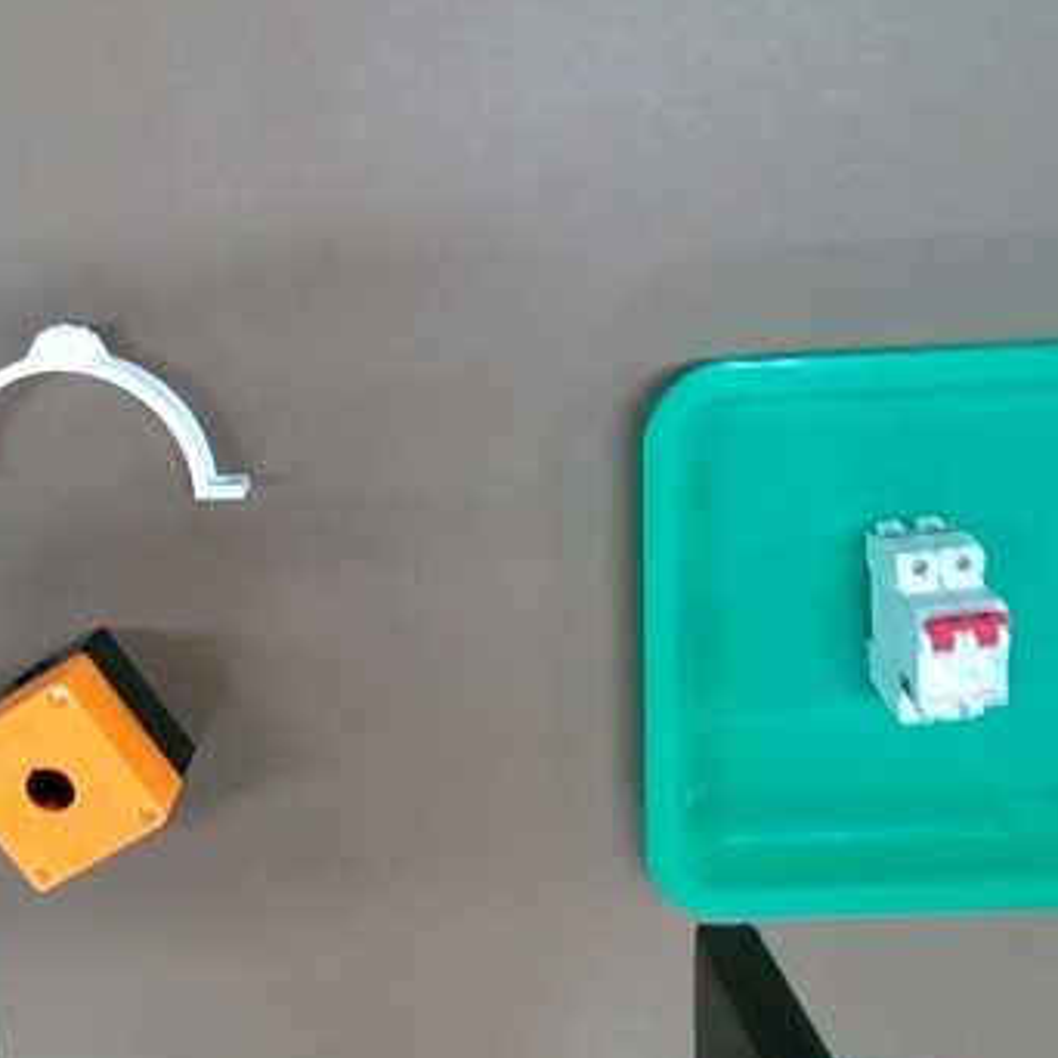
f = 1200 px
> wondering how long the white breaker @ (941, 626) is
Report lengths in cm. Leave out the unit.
8.8
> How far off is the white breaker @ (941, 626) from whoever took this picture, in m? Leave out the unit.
0.471
